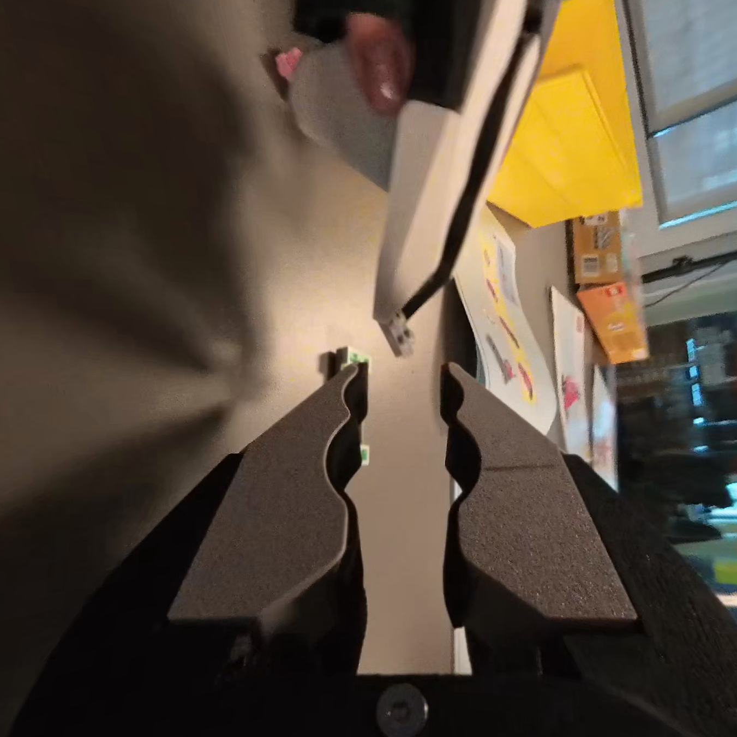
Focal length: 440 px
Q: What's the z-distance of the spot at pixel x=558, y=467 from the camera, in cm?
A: Around 9 cm.
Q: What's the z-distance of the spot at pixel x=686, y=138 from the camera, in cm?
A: Around 283 cm.
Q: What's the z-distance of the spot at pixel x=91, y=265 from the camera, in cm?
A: Around 13 cm.
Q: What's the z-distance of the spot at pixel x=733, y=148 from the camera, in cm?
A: Around 279 cm.
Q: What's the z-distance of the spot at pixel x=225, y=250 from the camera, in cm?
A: Around 16 cm.
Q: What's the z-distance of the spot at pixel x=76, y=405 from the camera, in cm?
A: Around 12 cm.
